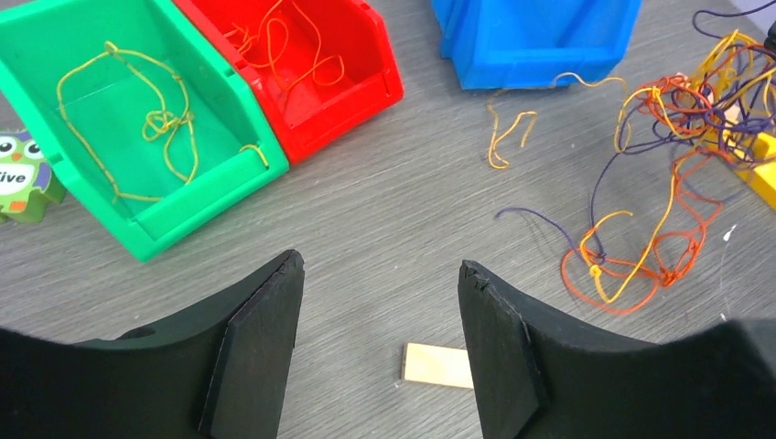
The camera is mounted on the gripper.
[request] With the small green owl block located at [30, 187] as the goal, is the required motion of the red bin located at [306, 48] to the left or to the right in the image?
Options: right | left
[reply] left
[request] To land on the small green owl block located at [30, 187], should the red bin located at [306, 48] move up or down on screen?
Options: up | down
[reply] down
